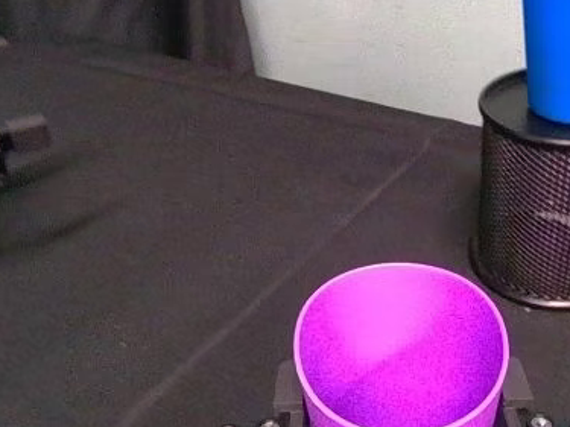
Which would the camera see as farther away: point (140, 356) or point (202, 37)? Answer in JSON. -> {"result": "point (202, 37)"}
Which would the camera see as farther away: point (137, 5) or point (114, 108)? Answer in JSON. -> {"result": "point (137, 5)"}
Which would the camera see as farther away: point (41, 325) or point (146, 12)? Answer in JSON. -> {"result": "point (146, 12)"}
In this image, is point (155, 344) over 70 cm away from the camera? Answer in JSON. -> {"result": false}
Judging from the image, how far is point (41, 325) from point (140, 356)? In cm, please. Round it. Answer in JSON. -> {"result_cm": 7}
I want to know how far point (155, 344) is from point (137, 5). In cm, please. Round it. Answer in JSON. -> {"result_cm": 65}
